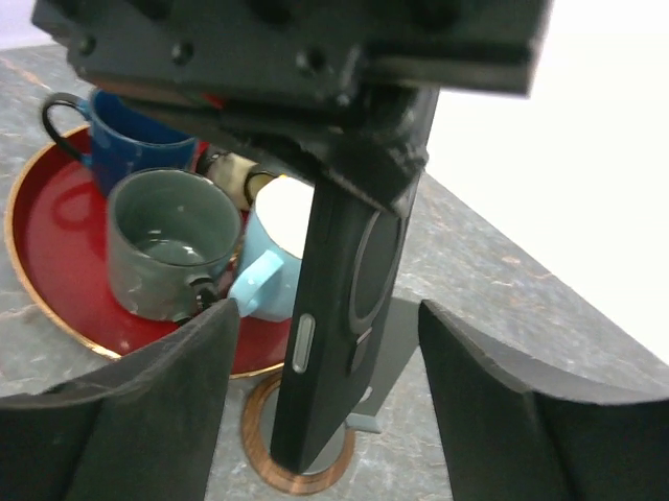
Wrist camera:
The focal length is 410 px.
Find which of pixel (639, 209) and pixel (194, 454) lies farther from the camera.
Pixel (639, 209).
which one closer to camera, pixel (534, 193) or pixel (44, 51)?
Pixel (44, 51).
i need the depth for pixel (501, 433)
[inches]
Roughly 2.9 in.
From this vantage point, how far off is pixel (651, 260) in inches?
Roughly 23.7 in.
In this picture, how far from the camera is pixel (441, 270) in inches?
Roughly 20.7 in.
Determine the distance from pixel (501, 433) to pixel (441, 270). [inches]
Roughly 18.2 in.
